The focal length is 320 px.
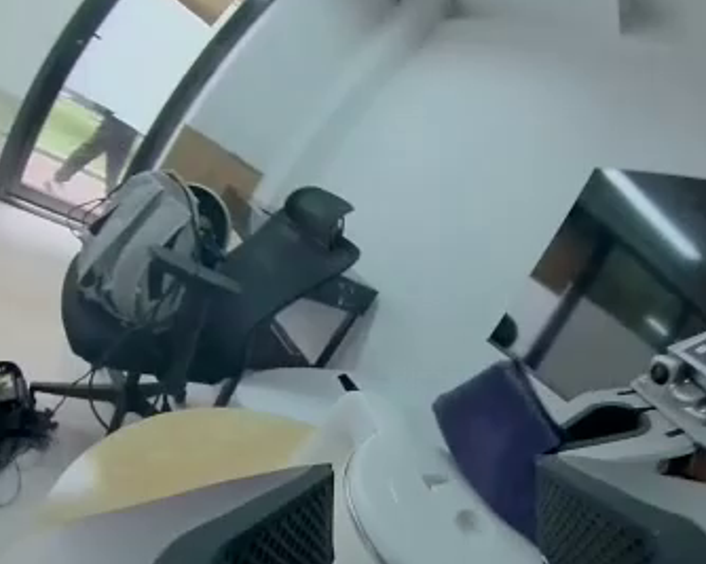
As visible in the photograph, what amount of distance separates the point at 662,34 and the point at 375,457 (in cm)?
211.7

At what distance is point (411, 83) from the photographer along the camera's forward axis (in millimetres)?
1818

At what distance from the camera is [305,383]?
1140 millimetres

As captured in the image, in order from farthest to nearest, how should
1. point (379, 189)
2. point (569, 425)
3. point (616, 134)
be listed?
point (379, 189) > point (616, 134) > point (569, 425)

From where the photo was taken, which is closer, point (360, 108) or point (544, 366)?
point (544, 366)

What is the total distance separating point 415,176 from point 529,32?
1143 millimetres

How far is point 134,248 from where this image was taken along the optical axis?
0.725 meters

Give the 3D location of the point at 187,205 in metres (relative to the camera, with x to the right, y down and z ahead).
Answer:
(-0.413, -0.186, 0.775)

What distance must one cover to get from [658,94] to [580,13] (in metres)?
0.733

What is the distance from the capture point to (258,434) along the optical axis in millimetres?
464

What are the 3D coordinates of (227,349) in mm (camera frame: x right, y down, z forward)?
(-389, 202, 974)

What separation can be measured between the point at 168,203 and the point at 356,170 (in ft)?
4.200

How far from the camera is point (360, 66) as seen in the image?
74.56 inches

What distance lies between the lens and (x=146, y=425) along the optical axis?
1.173 ft

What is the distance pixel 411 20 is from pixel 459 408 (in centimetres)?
249.0

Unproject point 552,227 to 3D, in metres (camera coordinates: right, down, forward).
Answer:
(0.747, -0.220, 1.048)

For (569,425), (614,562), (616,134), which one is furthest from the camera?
(616,134)

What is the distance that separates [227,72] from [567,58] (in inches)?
75.63

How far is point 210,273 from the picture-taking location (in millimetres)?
739

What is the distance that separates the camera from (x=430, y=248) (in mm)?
1388

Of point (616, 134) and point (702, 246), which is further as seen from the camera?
point (616, 134)

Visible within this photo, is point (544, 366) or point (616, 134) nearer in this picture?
point (544, 366)

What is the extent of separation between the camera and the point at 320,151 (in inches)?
79.27
